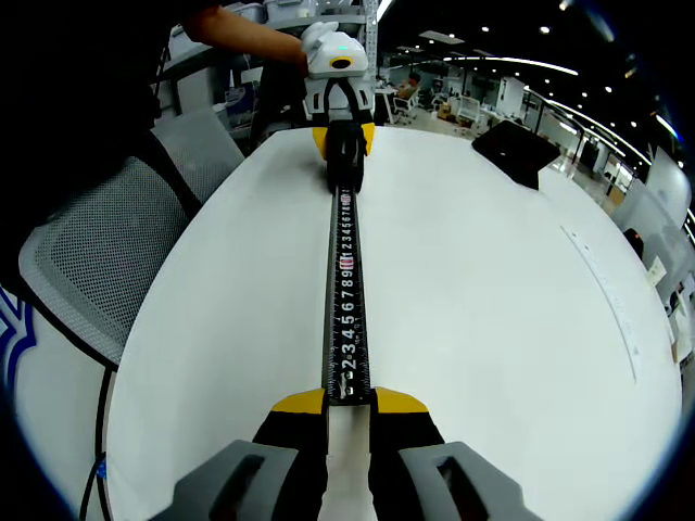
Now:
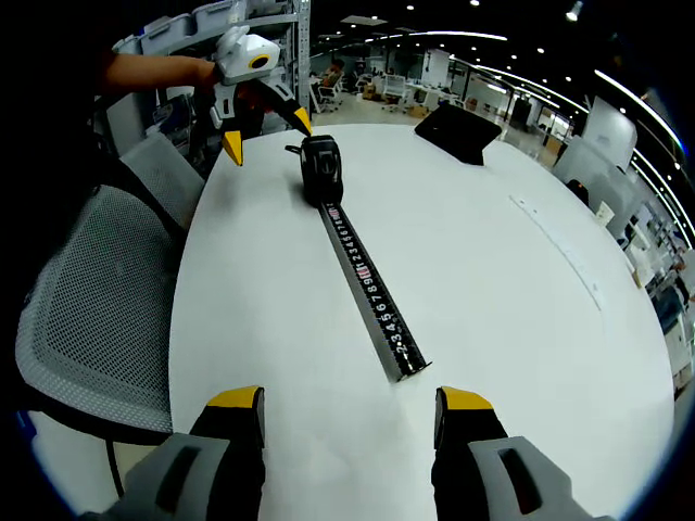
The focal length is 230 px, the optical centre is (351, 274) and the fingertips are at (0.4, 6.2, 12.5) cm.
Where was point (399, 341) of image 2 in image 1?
[350, 351]
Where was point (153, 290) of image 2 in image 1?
[156, 248]
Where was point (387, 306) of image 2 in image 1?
[355, 307]
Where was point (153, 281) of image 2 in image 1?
[160, 240]
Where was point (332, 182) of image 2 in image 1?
[351, 167]
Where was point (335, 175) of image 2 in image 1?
[354, 159]
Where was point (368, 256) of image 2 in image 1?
[360, 248]
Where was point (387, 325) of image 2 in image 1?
[344, 329]
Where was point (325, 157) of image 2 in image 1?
[345, 139]
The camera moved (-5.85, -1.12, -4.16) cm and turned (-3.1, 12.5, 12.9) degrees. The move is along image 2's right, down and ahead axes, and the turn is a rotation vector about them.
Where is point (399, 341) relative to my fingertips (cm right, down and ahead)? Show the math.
Same point in image 1: (350, 351)
Lens distortion: small
Without the rotation = (350, 351) rotated by (3.1, -12.5, -12.9) degrees = (316, 343)
Disparity in x = 316 − 399 = -83 px
Pixels from centre = 316 − 351 = -35 px
Depth = (focal length × move right − pixels from centre × move ahead) / disparity = (230 × (-5.85) − (-35) × (-4.16)) / (-83) = (-1345.5 − 145.6) / (-83) = -1491.1 / (-83) = 18.0 cm
Right of the camera ≈ 3.9 cm
Down from the camera ≈ 5.5 cm
From the fingertips = (right, down, depth) − fingertips = (3.9, 5.5, 18.0) − (0.4, 6.2, 12.5) = (3.5, -0.7, 5.5) cm
Between the fingers? no
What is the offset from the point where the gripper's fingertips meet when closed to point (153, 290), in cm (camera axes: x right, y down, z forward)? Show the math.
Same point in image 1: (156, 248)
Lens distortion: too large to triangulate
Estimated depth ≈ 19.2 cm
Right of the camera ≈ -22.7 cm
Down from the camera ≈ 1.8 cm
From the fingertips = (right, down, depth) − fingertips = (-22.7, 1.8, 19.2) − (0.4, 6.2, 12.5) = (-23.1, -4.4, 6.7) cm
Between the fingers? no
